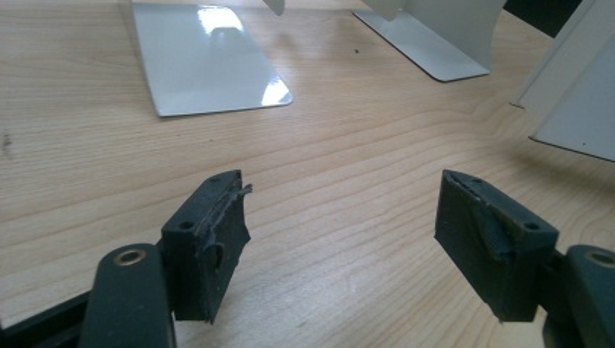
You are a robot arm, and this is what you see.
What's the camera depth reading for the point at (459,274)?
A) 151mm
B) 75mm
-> A
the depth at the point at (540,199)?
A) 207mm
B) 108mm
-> A
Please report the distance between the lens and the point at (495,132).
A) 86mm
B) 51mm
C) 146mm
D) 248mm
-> D
